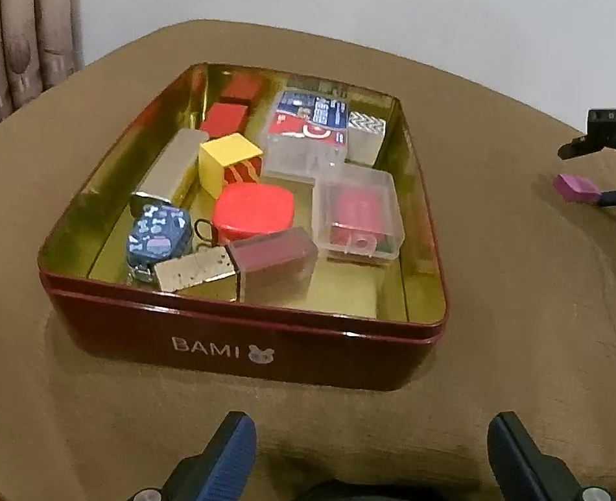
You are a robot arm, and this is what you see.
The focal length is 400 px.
distance camera to the surface at column 197, row 258 - 6.5 in.
the surface at column 357, row 235 depth (from camera) - 8.0 in.
the surface at column 350, row 350 distance to camera - 5.5 in.
